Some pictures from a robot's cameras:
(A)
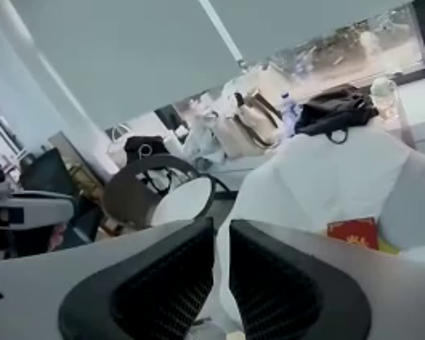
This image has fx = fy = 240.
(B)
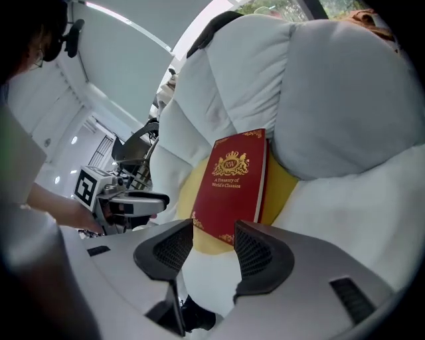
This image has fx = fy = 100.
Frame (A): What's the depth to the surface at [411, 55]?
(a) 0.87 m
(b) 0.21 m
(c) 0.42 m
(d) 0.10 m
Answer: a
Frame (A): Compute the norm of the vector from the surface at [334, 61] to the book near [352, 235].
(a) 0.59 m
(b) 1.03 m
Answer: b
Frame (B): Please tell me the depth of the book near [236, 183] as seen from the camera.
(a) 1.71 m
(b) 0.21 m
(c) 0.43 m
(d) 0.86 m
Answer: b
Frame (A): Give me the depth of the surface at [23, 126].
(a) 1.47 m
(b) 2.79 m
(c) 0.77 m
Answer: b
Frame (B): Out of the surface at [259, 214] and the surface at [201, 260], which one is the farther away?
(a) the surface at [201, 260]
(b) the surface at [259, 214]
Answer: a
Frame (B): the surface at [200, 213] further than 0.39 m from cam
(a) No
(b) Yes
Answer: a
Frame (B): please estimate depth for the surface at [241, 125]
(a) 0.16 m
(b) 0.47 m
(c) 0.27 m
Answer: c
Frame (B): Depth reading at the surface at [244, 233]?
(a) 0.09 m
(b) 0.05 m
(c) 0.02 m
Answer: a
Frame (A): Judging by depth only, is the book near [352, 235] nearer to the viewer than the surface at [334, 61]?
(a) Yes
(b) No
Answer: a
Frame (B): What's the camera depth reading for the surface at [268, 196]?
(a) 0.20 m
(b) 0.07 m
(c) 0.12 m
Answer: a
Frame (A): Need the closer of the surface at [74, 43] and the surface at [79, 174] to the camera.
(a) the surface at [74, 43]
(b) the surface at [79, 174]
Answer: a
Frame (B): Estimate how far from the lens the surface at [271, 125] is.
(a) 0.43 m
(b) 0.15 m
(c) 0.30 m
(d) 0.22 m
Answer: d
